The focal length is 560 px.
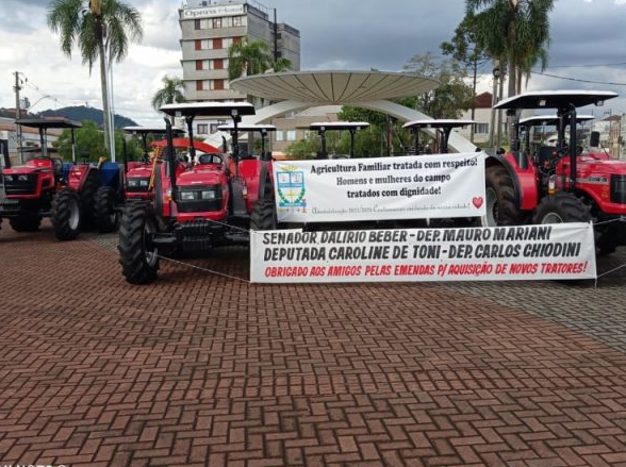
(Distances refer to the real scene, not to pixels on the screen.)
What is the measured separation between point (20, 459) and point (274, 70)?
33891 mm

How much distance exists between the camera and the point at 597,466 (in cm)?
329

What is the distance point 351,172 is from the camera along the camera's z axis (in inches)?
343

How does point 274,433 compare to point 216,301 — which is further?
point 216,301

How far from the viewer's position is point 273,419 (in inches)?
154

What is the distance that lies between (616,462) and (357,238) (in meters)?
4.61

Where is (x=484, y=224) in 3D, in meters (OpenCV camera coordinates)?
(2.87, -0.14, 9.28)

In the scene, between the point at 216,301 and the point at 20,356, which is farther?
the point at 216,301

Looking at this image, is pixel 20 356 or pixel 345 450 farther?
pixel 20 356

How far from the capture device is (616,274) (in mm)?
8252

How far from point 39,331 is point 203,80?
68468 mm

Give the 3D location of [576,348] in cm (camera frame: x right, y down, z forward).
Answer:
(245, 107, 521)

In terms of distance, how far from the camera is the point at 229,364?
4939 mm

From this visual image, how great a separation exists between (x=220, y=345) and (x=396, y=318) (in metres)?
1.99

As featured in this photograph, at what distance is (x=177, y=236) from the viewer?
8.03 meters

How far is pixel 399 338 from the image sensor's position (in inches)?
218

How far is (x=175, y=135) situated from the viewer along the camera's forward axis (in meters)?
10.1

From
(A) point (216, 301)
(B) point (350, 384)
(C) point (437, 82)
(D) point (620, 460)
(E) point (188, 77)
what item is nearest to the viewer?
(D) point (620, 460)

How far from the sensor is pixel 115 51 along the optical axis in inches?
1055

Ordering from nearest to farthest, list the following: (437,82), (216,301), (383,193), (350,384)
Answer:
(350,384), (216,301), (383,193), (437,82)

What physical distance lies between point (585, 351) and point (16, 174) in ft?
38.5

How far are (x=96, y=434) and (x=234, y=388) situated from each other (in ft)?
3.57

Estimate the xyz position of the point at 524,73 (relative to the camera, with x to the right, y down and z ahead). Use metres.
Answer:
(11.33, -8.56, 29.57)
